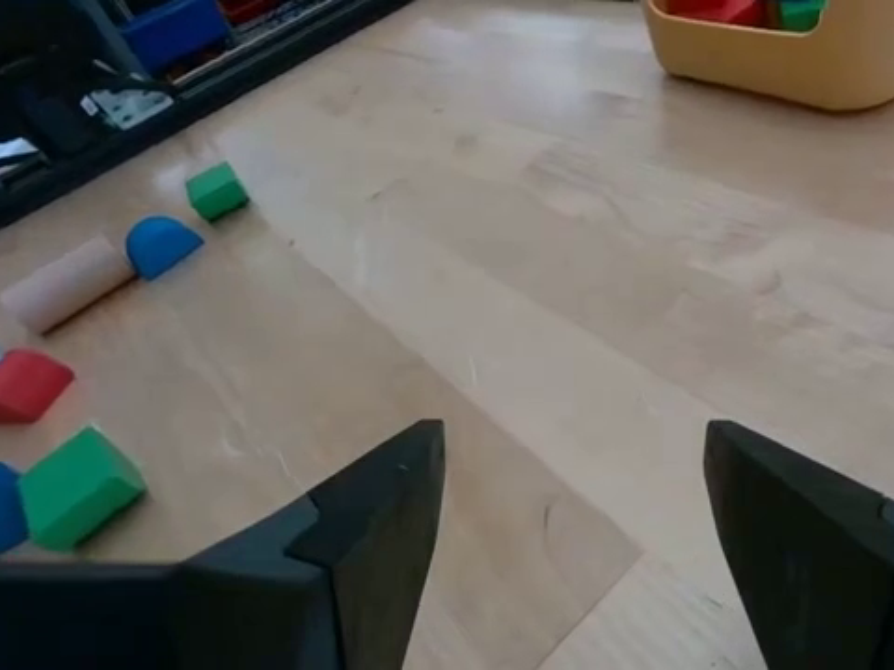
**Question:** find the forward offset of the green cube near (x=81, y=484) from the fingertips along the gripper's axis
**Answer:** 3.1 inches

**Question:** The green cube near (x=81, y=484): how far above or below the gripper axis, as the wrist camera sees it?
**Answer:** 2.5 inches down

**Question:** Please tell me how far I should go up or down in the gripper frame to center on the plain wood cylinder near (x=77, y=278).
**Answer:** 1.2 inches down

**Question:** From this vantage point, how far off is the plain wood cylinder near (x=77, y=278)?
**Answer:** 13.0 inches

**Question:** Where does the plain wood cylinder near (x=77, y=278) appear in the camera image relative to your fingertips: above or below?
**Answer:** above

